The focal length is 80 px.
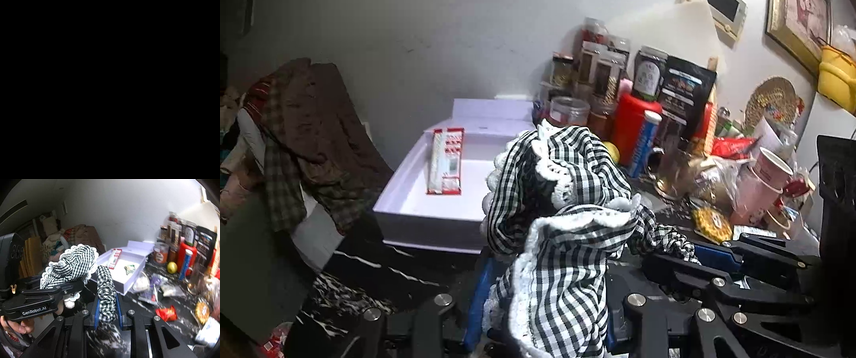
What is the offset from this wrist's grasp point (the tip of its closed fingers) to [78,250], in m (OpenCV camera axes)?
(-0.052, -0.074, 0.004)

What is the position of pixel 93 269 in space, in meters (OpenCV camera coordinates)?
(-0.027, -0.006, 0.147)

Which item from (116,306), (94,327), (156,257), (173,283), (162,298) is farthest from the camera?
(156,257)

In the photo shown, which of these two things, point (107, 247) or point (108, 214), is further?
point (107, 247)

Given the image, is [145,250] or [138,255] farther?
[145,250]

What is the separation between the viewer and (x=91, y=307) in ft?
0.294

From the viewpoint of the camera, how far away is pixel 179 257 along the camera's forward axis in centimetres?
30.4

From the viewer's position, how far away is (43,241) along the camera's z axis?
2.323 m

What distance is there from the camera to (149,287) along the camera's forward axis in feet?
0.853

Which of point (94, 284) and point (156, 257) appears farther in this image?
point (156, 257)

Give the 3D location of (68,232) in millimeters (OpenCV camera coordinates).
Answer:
(-457, -462, 805)

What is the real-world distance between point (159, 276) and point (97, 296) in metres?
0.261

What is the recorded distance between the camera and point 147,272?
37.9 centimetres

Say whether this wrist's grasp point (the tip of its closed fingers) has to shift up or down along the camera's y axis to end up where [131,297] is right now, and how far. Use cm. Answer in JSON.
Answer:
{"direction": "down", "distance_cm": 5.0}

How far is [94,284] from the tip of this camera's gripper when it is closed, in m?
0.244

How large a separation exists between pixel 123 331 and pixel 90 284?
246 mm

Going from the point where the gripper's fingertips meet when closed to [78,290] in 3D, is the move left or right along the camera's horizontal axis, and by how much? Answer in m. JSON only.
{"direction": "left", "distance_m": 0.052}

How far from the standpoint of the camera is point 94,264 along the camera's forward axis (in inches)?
5.79

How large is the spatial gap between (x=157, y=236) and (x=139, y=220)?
19.2cm

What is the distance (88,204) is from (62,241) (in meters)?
0.636

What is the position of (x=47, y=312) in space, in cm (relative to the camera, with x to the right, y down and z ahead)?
(-6.9, 4.4, 7.0)

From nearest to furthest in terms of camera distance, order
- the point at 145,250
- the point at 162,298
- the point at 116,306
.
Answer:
the point at 116,306 → the point at 162,298 → the point at 145,250

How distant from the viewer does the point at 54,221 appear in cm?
207.1

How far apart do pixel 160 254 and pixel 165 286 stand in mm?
188

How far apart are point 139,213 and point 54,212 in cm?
325.7

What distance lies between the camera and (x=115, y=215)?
70.2 cm

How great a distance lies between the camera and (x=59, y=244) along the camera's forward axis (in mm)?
1558
